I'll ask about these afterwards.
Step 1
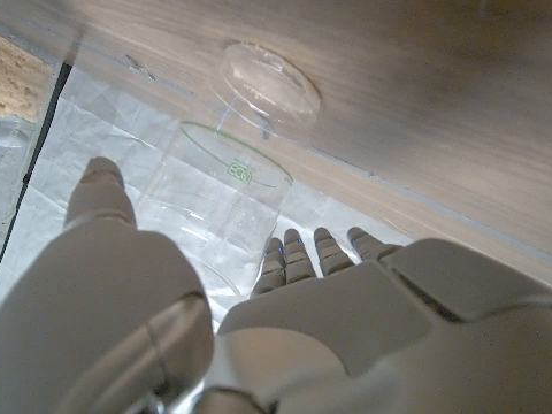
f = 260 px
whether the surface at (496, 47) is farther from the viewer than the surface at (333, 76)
no
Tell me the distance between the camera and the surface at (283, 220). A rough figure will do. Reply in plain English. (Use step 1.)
The camera sees the surface at (283, 220) at a depth of 52 cm.
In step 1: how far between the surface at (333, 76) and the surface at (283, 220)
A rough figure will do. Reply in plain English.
A string stretched from the surface at (333, 76) to the surface at (283, 220) would measure 41 cm.
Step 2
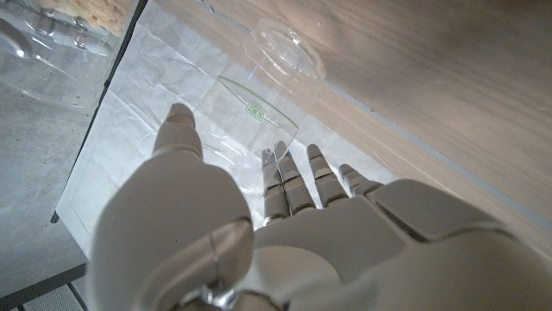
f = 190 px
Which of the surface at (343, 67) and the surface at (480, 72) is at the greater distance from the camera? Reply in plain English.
Of the surface at (343, 67) and the surface at (480, 72), the one farther from the camera is the surface at (343, 67).
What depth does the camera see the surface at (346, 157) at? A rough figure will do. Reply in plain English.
The distance between the lens and the surface at (346, 157) is 48 cm.
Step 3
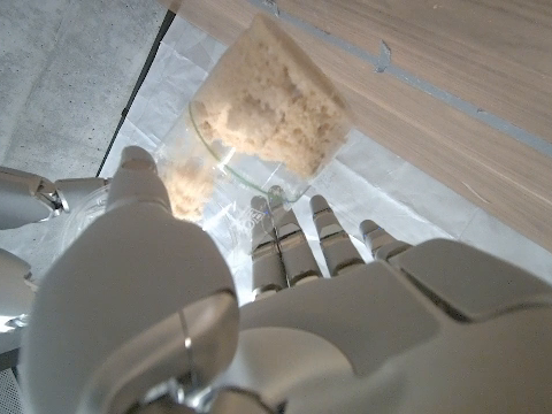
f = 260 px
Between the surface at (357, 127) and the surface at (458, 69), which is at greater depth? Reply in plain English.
Of the surface at (357, 127) and the surface at (458, 69), the camera is farther from the surface at (357, 127).
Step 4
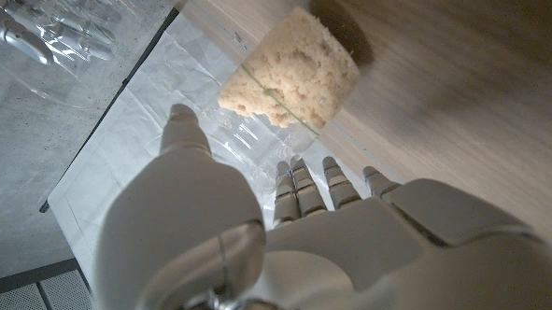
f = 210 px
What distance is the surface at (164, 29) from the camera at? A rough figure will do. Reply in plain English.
The depth at the surface at (164, 29) is 82 cm.
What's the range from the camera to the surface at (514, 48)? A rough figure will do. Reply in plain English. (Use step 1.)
The surface at (514, 48) appears at a camera distance of 7 cm.
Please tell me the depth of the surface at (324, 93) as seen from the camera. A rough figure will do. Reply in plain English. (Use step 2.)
Relative to the camera, the surface at (324, 93) sits at a depth of 27 cm.
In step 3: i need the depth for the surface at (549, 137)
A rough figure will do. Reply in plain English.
The surface at (549, 137) appears at a camera distance of 23 cm.
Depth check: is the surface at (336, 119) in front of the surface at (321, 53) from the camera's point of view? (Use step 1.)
no
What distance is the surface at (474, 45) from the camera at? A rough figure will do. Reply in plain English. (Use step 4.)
Seen from the camera, the surface at (474, 45) lies at a depth of 8 cm.
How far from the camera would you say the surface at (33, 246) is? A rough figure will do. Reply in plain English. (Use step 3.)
The estimated depth of the surface at (33, 246) from the camera is 94 cm.
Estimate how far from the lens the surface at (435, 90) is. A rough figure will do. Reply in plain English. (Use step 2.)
The surface at (435, 90) lies at roughly 12 cm from the camera.
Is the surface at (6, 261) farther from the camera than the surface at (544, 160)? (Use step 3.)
no
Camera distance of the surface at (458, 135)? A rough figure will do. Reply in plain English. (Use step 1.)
The distance between the camera and the surface at (458, 135) comes out to 12 cm.
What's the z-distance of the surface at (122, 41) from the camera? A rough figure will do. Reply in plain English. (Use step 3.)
From the lens, the surface at (122, 41) is about 77 cm away.
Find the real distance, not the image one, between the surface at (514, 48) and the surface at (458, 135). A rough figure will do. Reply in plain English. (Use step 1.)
Straight-line distance, the surface at (514, 48) to the surface at (458, 135): 5 cm.
